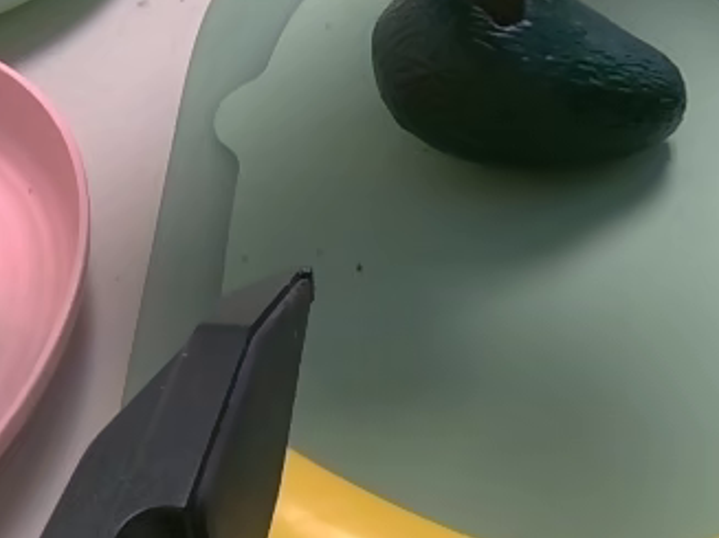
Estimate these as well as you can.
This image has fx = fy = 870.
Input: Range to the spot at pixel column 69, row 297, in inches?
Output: roughly 8.8 in
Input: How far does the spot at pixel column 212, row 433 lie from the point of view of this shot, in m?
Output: roughly 0.089 m
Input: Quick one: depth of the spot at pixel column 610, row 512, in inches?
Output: roughly 7.9 in
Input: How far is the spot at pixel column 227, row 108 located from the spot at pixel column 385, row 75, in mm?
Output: roughly 67 mm
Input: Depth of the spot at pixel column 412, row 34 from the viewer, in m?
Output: roughly 0.240 m
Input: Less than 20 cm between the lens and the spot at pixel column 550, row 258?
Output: no
